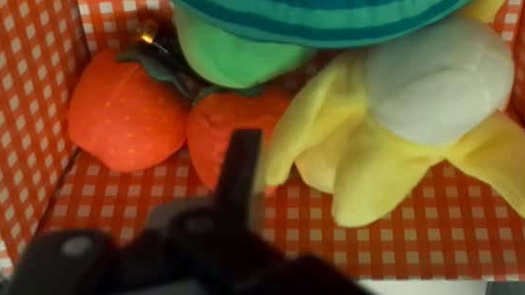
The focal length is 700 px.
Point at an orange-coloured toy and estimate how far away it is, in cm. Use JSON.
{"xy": [125, 109], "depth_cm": 31.0}
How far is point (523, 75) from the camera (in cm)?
34.1
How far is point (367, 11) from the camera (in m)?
0.223
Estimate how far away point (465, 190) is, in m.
0.329
